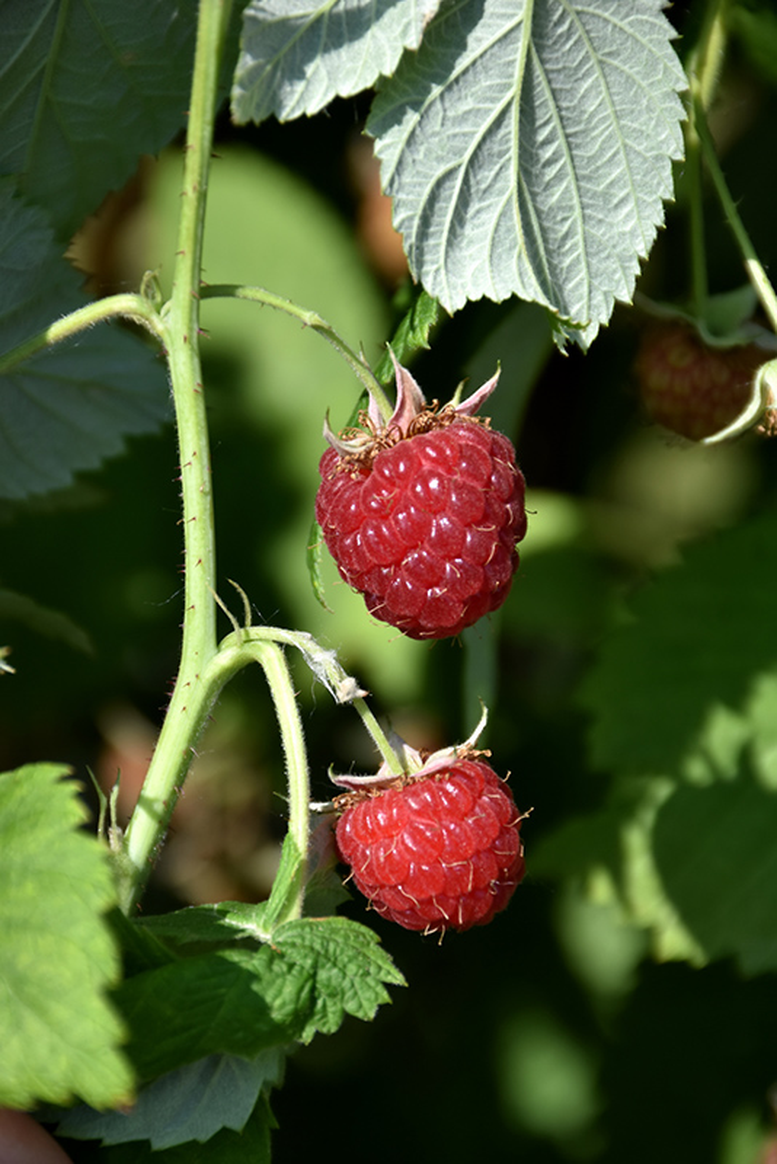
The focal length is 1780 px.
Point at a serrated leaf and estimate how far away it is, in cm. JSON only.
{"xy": [256, 994], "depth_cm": 16.3}
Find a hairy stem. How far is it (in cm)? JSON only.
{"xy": [293, 766], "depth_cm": 16.5}
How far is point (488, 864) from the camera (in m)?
0.179
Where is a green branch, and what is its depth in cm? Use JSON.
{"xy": [312, 323], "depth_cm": 17.3}
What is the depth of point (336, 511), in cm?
17.8
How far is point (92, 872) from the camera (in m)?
0.155
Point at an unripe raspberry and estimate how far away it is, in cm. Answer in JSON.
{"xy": [424, 512], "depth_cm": 17.5}
